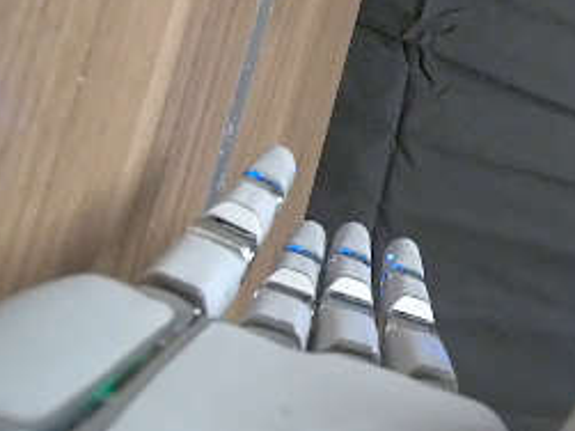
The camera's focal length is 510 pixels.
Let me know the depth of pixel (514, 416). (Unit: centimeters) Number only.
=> 59.9
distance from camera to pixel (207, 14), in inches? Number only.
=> 8.8
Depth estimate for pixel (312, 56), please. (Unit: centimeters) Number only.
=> 40.2
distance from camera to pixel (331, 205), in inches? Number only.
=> 24.3
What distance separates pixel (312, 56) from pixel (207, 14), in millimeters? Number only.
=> 190
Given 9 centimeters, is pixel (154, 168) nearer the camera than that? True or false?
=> False.
